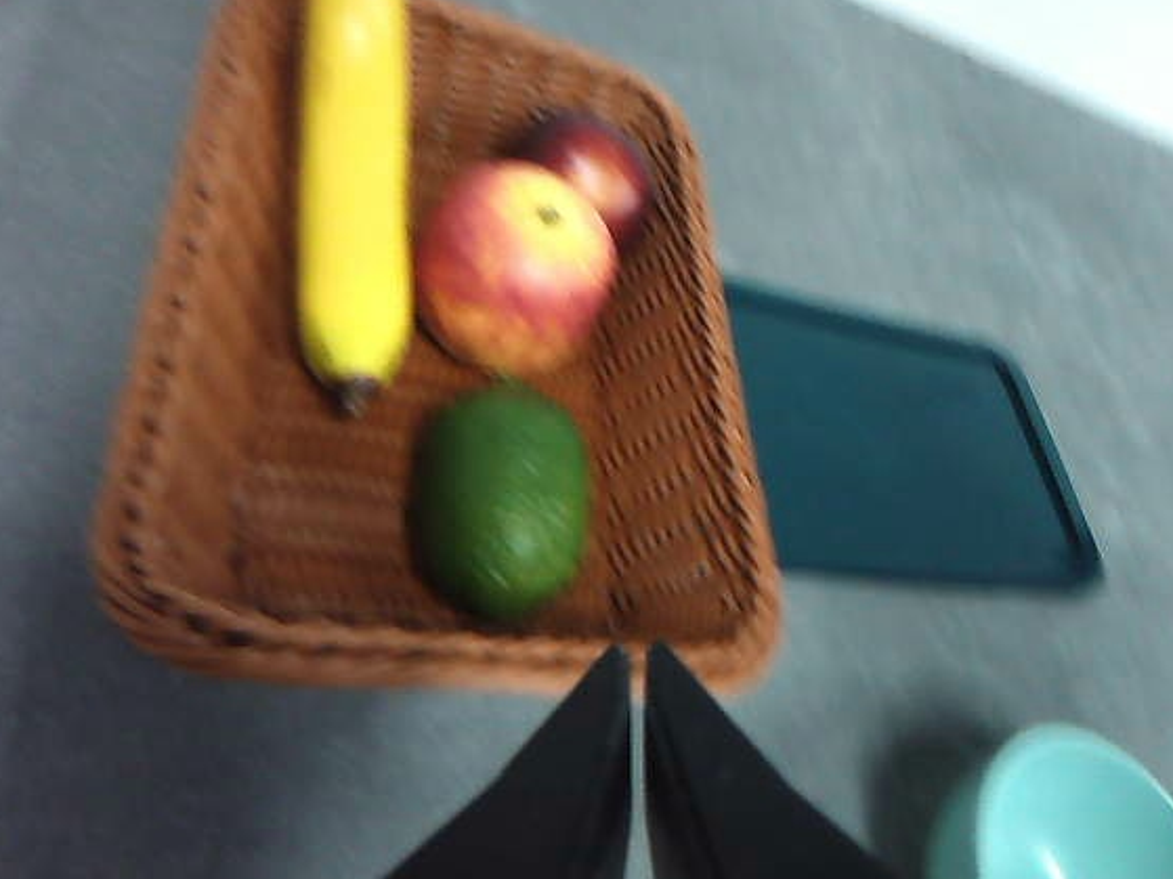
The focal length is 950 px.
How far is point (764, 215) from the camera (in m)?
0.535
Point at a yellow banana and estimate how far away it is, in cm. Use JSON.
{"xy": [355, 160], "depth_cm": 33.3}
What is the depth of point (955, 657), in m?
0.427
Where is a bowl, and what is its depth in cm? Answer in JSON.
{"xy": [1075, 844], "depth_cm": 37.5}
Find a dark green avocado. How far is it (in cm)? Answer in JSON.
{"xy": [500, 498], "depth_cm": 28.4}
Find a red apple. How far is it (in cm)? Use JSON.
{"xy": [513, 267], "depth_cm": 32.3}
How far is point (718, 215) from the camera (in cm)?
51.3
